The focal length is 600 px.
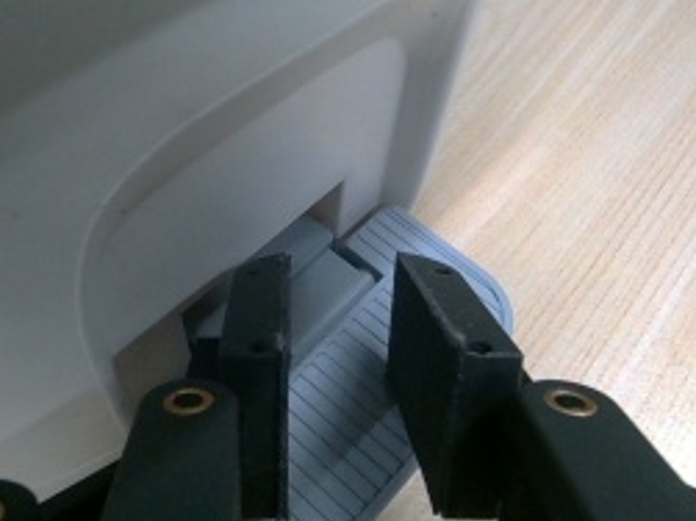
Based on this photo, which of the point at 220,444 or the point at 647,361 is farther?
the point at 647,361

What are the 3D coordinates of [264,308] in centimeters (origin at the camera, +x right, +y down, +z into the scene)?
(-1.1, 0.6, 7.9)

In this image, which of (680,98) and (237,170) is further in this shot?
(680,98)

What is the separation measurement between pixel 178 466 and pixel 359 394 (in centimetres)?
4.3

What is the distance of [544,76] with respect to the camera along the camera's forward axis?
19.3cm

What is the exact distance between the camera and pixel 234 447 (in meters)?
0.06

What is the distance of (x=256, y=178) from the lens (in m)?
0.08

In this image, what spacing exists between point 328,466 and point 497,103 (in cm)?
13.1

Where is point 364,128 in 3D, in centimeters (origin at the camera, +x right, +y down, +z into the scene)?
(0.2, -1.9, 9.0)

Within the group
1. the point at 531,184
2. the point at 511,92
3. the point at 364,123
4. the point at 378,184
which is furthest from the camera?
the point at 511,92

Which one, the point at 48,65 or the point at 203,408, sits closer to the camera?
the point at 48,65

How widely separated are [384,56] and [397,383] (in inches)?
1.91

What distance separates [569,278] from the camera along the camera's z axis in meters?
0.14

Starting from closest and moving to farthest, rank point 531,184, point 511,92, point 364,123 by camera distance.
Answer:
point 364,123 < point 531,184 < point 511,92

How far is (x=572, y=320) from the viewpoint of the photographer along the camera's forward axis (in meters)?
0.14

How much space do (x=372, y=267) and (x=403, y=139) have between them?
23 mm

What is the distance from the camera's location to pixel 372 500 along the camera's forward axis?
91 mm

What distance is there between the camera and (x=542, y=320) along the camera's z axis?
137 millimetres

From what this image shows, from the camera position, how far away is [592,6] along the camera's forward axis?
0.22m

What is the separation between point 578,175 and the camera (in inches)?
6.55

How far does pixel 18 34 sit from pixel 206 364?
4.8cm

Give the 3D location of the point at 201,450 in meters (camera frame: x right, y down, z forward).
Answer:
(-0.015, 0.019, 0.059)

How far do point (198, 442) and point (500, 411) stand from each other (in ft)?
0.11
